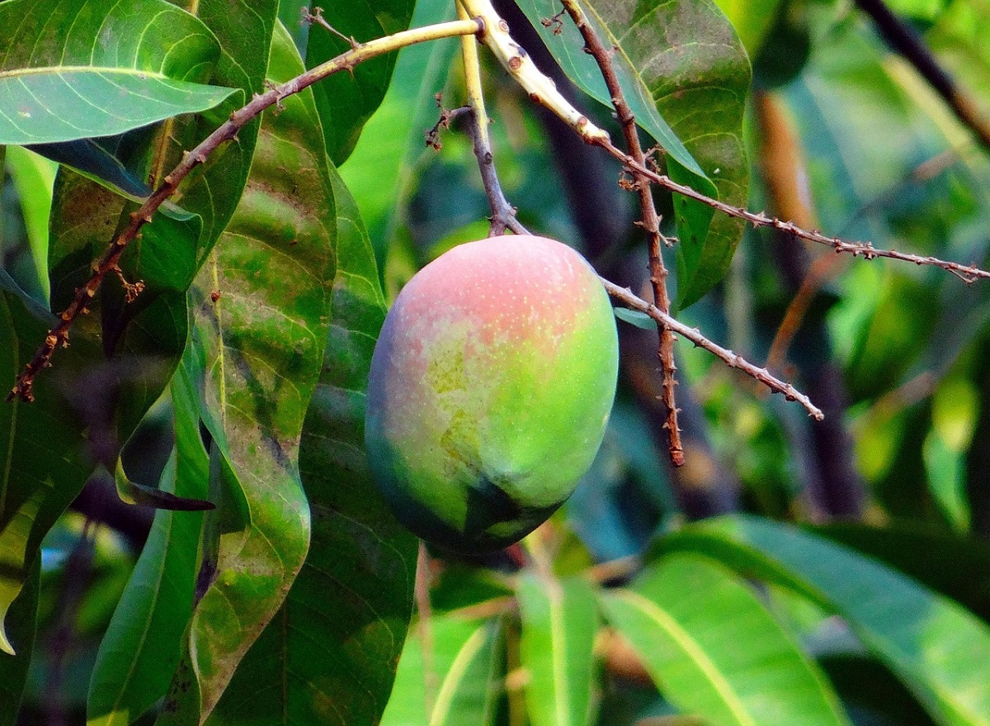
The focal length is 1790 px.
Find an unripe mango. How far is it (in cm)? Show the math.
Location: (490, 390)
Edge pixels: (440, 544), (540, 238)
Apparent size = √((540 − 440)² + (544 − 238)²) = 322 px
True size ≈ 10.4 cm
Distance = focal length × true size ÷ apparent size = 1790 × 10.4 ÷ 322 = 57.8 cm
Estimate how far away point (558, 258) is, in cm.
60.0
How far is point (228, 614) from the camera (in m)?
0.63
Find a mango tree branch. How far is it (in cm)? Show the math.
Location: (201, 158)
Edge pixels: (7, 396), (478, 20)
Apparent size = √((478 − 7)² + (396 − 20)²) = 603 px
True size ≈ 19.1 cm
Distance = focal length × true size ÷ apparent size = 1790 × 19.1 ÷ 603 = 56.7 cm
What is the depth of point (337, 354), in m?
0.69
